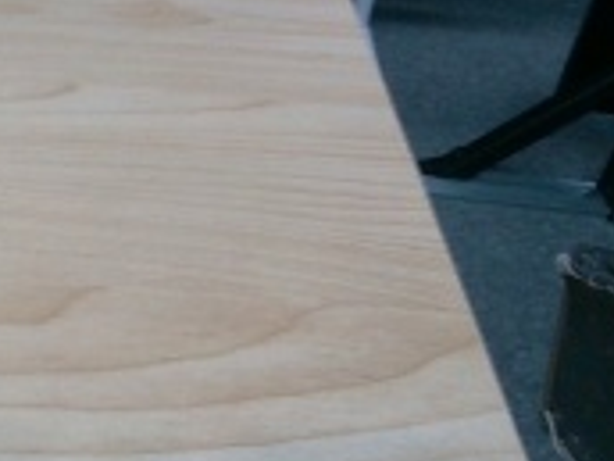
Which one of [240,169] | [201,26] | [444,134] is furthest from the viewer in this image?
[444,134]

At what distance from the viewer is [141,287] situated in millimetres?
179

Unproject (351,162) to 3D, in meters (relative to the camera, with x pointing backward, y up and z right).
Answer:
(-0.238, 0.020, 0.012)

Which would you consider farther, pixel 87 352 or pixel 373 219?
pixel 373 219

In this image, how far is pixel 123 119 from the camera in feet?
0.771

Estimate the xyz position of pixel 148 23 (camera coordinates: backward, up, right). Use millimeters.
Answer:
(-293, 79, -61)

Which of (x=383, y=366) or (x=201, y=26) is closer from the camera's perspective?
(x=383, y=366)

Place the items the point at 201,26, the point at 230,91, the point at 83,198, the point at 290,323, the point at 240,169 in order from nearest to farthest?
the point at 290,323
the point at 83,198
the point at 240,169
the point at 230,91
the point at 201,26

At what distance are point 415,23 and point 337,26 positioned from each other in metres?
1.540

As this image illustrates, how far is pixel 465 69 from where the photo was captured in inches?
64.56

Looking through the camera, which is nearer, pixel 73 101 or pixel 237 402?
pixel 237 402

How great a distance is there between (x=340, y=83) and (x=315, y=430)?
0.497ft

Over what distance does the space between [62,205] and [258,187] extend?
0.055 meters

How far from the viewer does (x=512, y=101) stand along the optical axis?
5.104ft

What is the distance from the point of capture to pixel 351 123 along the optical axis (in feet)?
0.844

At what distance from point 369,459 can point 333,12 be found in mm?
219

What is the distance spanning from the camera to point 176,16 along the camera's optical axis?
30.0 cm

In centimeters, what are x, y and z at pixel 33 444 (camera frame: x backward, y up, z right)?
(-13.9, -4.1, -5.1)

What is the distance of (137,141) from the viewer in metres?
0.227

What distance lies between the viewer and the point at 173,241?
0.638 ft

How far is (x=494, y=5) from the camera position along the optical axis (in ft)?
6.377

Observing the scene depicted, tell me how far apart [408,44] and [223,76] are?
148.1 centimetres

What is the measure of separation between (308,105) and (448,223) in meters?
0.986
